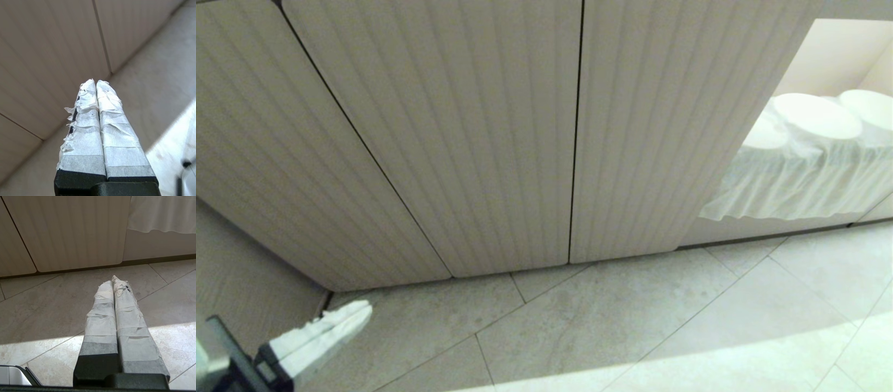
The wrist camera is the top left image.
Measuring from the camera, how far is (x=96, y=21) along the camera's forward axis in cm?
61.9

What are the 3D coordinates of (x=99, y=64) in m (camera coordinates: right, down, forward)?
(0.005, -0.137, 0.789)

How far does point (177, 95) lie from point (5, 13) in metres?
0.73

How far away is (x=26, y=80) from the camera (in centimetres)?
54.1

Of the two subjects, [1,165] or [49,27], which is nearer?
[49,27]

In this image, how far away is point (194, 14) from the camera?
3.428ft

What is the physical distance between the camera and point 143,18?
82.5 centimetres

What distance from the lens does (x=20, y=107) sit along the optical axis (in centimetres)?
58.8

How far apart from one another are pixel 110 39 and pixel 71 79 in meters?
0.21

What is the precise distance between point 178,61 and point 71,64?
542mm

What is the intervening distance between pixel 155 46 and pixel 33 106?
68.8 centimetres

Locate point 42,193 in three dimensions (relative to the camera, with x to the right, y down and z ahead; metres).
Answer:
(-0.229, 0.390, 0.761)

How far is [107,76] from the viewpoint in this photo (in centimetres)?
90.1

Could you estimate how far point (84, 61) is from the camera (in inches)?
27.61

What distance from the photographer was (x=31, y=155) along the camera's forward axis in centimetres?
84.5

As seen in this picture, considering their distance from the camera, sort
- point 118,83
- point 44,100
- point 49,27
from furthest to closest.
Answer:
point 118,83 > point 44,100 > point 49,27

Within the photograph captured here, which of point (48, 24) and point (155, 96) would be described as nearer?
point (48, 24)

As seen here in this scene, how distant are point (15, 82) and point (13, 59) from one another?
0.07 m

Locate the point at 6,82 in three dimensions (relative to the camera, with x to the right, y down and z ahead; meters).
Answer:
(-0.244, -0.040, 0.491)

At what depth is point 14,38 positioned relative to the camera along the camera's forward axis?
438mm

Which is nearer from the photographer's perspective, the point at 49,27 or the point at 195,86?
the point at 49,27

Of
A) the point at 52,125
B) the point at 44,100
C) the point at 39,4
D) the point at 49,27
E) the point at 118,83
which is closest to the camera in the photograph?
the point at 39,4

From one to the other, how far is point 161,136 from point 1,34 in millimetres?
671
